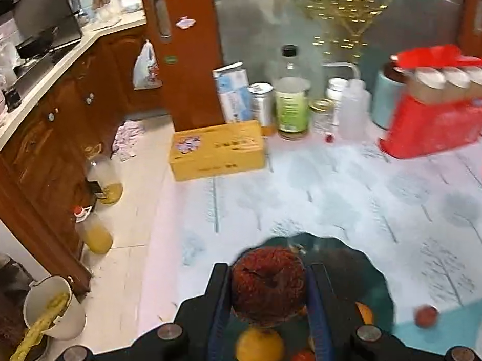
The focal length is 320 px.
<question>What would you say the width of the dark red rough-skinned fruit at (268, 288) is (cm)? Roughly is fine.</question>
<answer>3 centimeters</answer>
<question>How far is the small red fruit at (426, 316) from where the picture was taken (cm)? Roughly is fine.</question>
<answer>35 centimeters</answer>
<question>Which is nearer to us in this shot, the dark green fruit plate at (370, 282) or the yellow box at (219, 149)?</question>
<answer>the dark green fruit plate</answer>
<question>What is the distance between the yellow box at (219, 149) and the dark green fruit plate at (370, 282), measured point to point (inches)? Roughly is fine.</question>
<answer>14 inches</answer>
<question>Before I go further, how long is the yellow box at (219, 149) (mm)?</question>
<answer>183 millimeters</answer>
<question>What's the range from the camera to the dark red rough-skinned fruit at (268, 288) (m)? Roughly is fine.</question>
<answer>0.10 meters</answer>
